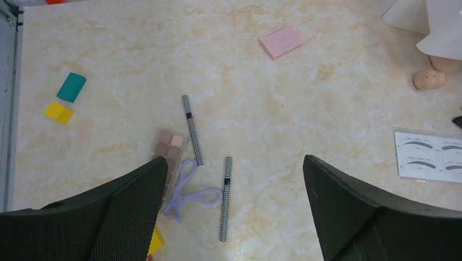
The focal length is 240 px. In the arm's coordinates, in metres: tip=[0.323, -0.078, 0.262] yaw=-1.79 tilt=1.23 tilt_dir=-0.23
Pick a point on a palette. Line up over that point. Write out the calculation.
Palette: at (170, 143)
Going straight down, the gripper lands at: (227, 196)
Gap right in the picture: about -0.098 m
Gap up in the picture: about 0.084 m
Picture right, in the arm's axes = (cos(yaw), sin(yaw)) = (cos(-1.79), sin(-1.79)) = (-0.217, -0.976)
Picture up, in the arm's axes = (-sin(yaw), cos(yaw)) = (0.976, -0.217)
Move = gap right * picture right + gap up * picture up = -0.098 * (-0.217, -0.976) + 0.084 * (0.976, -0.217) = (0.103, 0.077) m
Goal = tip + move = (0.323, -0.078) + (0.103, 0.077) = (0.426, -0.001) m
Distance to move = sqrt(0.103^2 + 0.077^2) = 0.129 m
Lined up before the move (within 0.02 m)? 0.129 >= 0.02, so no
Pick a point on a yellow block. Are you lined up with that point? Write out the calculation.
Yellow block: at (56, 111)
Going straight down, the gripper lands at: (227, 196)
Gap right in the picture: about -0.281 m
Gap up in the picture: about 0.126 m
Picture right, in the arm's axes = (cos(yaw), sin(yaw)) = (cos(-1.79), sin(-1.79)) = (-0.217, -0.976)
Picture up, in the arm's axes = (-sin(yaw), cos(yaw)) = (0.976, -0.217)
Move = gap right * picture right + gap up * picture up = -0.281 * (-0.217, -0.976) + 0.126 * (0.976, -0.217) = (0.184, 0.247) m
Goal = tip + move = (0.323, -0.078) + (0.184, 0.247) = (0.507, 0.169) m
Distance to move = sqrt(0.184^2 + 0.247^2) = 0.308 m
Lined up (within 0.02 m)? 0.308 >= 0.02, so no
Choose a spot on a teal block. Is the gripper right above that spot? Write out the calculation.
Teal block: at (70, 91)
Going straight down, the gripper lands at: (227, 196)
Gap right in the picture: about -0.277 m
Gap up in the picture: about 0.170 m
Picture right, in the arm's axes = (cos(yaw), sin(yaw)) = (cos(-1.79), sin(-1.79)) = (-0.217, -0.976)
Picture up, in the arm's axes = (-sin(yaw), cos(yaw)) = (0.976, -0.217)
Move = gap right * picture right + gap up * picture up = -0.277 * (-0.217, -0.976) + 0.170 * (0.976, -0.217) = (0.226, 0.233) m
Goal = tip + move = (0.323, -0.078) + (0.226, 0.233) = (0.549, 0.155) m
Distance to move = sqrt(0.226^2 + 0.233^2) = 0.325 m
Lined up (within 0.02 m)? 0.325 >= 0.02, so no
